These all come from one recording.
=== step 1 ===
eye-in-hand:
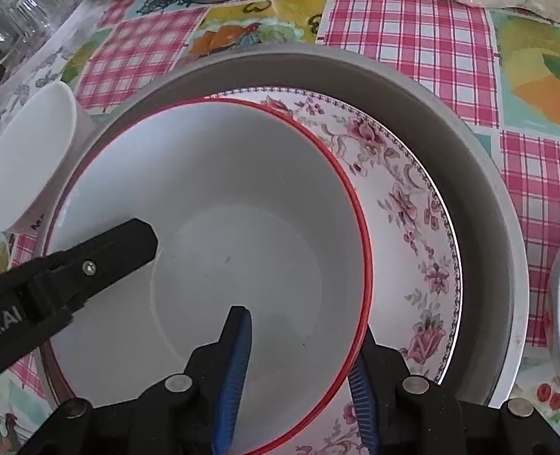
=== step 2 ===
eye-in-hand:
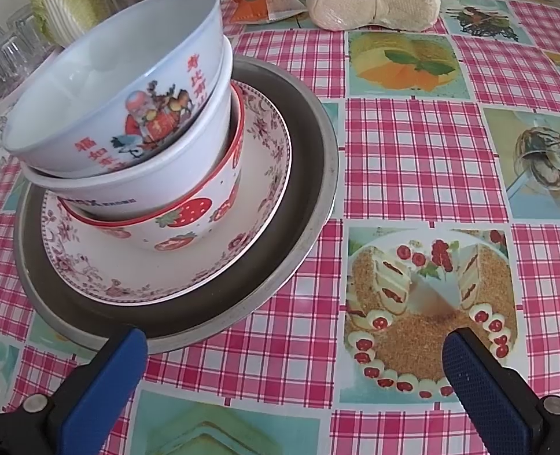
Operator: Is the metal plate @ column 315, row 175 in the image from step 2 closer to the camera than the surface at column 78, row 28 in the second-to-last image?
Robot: Yes
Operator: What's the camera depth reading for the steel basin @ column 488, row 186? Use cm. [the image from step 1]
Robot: 11.9
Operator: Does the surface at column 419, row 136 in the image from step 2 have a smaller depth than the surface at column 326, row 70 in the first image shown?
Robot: No
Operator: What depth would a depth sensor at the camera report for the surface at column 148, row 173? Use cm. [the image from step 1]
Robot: 13.4
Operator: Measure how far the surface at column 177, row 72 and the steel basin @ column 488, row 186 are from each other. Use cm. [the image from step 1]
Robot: 16.0
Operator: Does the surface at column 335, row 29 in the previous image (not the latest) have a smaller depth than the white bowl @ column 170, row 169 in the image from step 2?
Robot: No
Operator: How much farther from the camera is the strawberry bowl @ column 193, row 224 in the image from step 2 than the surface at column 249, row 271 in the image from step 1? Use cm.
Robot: 2.3
